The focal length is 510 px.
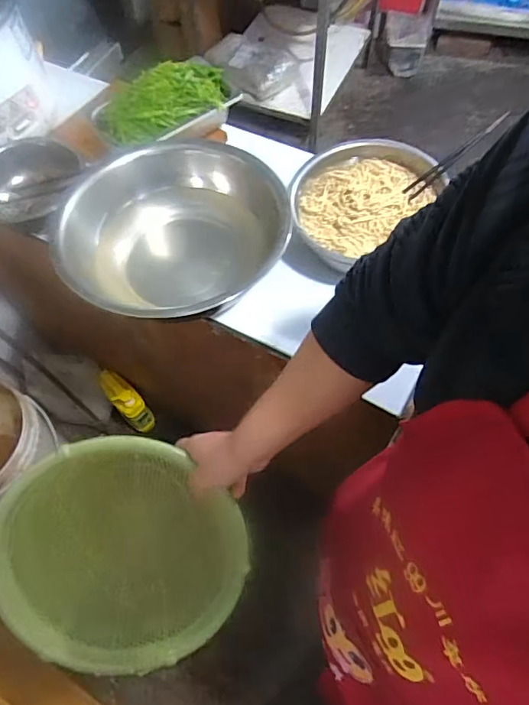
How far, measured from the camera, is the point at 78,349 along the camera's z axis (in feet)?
4.648

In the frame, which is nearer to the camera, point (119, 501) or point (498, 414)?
point (498, 414)

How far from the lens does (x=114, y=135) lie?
0.895 meters

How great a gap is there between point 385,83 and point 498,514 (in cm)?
251.2

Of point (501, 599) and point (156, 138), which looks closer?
point (501, 599)

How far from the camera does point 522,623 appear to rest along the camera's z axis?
12.10 inches

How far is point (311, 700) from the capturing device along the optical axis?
1.246 meters

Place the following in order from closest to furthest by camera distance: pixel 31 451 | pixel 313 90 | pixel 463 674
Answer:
1. pixel 463 674
2. pixel 31 451
3. pixel 313 90

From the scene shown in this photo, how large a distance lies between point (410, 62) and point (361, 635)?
2.570 m

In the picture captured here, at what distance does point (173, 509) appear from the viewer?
0.732m

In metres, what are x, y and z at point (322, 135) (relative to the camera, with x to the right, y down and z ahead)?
(0.252, -0.946, 2.223)

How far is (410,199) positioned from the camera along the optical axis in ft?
2.632

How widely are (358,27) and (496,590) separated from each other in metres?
2.649

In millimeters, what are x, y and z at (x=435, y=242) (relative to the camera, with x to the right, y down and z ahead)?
(119, -77, 353)

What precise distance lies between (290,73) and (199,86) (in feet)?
4.323

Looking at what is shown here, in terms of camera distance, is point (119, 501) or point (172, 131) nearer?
point (119, 501)

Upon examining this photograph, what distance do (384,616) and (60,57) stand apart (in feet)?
5.477

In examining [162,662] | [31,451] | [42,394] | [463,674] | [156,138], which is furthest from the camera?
[42,394]

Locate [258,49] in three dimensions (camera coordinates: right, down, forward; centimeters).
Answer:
(-2.4, -125.9, 211.4)

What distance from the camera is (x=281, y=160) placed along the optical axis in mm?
1088

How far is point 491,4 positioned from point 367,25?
21.55 inches

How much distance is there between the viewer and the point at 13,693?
3.614 feet

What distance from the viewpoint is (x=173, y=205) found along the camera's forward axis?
0.863 meters
